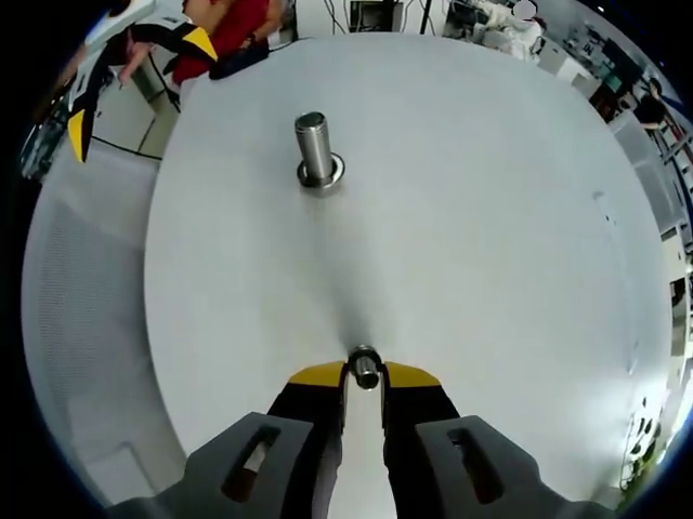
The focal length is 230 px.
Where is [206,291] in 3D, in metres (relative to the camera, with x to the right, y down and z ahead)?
(-0.117, 0.021, 0.154)

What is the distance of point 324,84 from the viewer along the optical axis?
0.22m

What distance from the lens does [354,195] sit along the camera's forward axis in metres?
0.17

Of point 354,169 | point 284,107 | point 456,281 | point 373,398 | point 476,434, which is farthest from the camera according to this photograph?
point 284,107

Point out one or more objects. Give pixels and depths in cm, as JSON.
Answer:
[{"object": "small bolt", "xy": [364, 368], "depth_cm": 12.1}]

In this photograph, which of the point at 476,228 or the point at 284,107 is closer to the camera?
the point at 476,228

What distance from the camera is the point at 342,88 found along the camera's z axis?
214 millimetres

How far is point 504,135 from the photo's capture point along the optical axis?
7.80 inches

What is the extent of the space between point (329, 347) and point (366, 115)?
216 mm

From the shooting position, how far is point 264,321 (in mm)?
148

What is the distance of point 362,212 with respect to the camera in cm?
16.8

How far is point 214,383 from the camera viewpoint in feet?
0.44

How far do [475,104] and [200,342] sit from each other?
39.2cm

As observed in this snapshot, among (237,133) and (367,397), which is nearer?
(367,397)

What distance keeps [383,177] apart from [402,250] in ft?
0.21

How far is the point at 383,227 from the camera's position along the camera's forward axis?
165 mm

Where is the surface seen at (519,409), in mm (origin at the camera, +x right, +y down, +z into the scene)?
(136, 120, 125)
